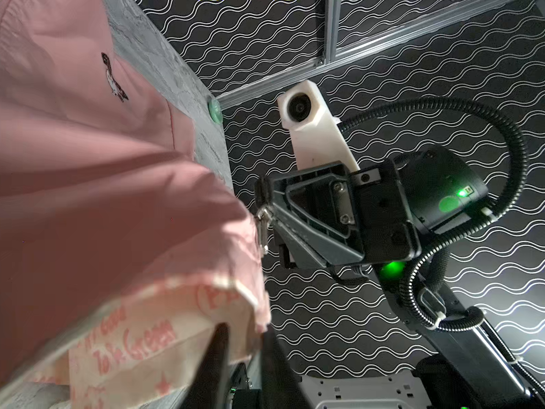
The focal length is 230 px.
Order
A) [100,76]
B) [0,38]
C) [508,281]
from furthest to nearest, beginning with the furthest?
[508,281] → [100,76] → [0,38]

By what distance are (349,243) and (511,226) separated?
725mm

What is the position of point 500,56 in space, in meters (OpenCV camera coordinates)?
(0.614, -0.379, 0.682)

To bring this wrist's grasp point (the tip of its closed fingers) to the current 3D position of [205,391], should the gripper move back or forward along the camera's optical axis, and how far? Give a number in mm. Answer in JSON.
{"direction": "back", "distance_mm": 34}

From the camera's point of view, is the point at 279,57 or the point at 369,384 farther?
the point at 279,57

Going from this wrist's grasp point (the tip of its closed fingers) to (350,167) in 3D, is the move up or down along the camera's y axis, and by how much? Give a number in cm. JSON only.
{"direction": "up", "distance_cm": 7.5}

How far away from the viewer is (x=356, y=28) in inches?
25.77

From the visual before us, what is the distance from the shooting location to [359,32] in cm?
67.2

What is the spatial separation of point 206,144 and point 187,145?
0.24 metres

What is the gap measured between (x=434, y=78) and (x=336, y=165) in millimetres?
755

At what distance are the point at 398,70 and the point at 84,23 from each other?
79.9 cm

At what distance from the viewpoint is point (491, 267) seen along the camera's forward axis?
0.64 meters

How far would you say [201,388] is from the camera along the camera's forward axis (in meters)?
0.06

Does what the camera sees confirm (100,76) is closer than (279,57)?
Yes

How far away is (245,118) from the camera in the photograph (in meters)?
0.82

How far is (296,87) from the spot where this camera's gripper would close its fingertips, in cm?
16.8

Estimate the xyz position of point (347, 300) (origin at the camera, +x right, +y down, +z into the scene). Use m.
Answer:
(0.216, 0.264, 0.715)

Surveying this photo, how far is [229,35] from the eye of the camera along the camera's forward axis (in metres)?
0.58

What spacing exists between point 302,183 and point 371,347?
0.71m

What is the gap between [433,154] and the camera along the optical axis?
204 millimetres

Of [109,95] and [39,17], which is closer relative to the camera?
[39,17]

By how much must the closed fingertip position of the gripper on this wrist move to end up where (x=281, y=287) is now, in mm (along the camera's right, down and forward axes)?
(35, 203, 658)

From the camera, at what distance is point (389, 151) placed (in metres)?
0.71

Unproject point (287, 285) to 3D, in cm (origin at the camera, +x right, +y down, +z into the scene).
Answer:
(4.2, 24.2, 75.2)

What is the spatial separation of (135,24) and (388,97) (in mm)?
693

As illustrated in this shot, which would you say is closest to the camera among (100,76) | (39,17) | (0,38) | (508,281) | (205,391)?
(205,391)

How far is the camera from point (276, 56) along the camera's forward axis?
2.302ft
